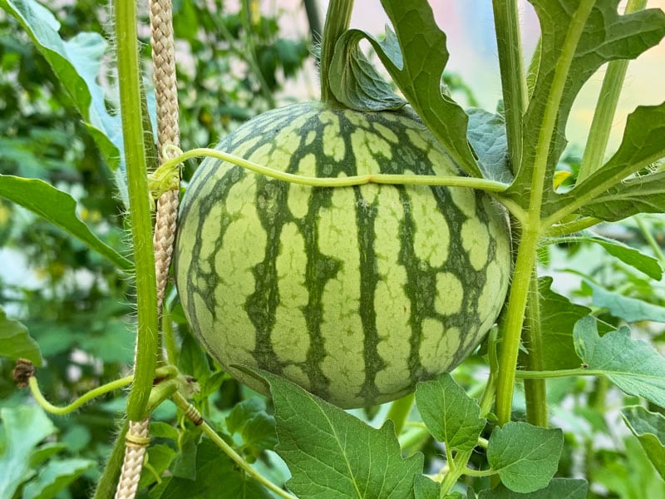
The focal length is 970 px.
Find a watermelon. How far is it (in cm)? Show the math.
Location: (338, 255)
Edge pixels: (179, 223), (505, 290)
Apparent span = sqrt((505 - 179)^2 + (290 - 223)^2) = 333 px
Physical span ≈ 12.7 cm
Depth = focal length * physical span / apparent span = 970 * 12.7 / 333 = 37.0 cm
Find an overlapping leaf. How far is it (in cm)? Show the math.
Location: (450, 412)
Edge pixels: (426, 382), (475, 446)
Apparent span = sqrt((475 - 426)^2 + (446 - 382)^2) = 81 px
Physical span ≈ 2.9 cm
Depth = focal length * physical span / apparent span = 970 * 2.9 / 81 = 34.7 cm
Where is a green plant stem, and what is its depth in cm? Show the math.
Location: (342, 180)
Edge pixels: (165, 162), (507, 187)
Apparent span = sqrt((507 - 165)^2 + (187 - 162)^2) = 343 px
Physical span ≈ 12.7 cm
Depth = focal length * physical span / apparent span = 970 * 12.7 / 343 = 35.9 cm
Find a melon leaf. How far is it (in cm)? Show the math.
Location: (359, 78)
Edge pixels: (336, 46), (381, 110)
Apparent span = sqrt((381 - 336)^2 + (110 - 46)^2) = 78 px
Physical span ≈ 3.3 cm
Depth = focal length * physical span / apparent span = 970 * 3.3 / 78 = 41.0 cm
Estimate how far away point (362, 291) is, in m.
0.357
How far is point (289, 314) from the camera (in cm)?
36.1
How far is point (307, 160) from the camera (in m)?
0.373
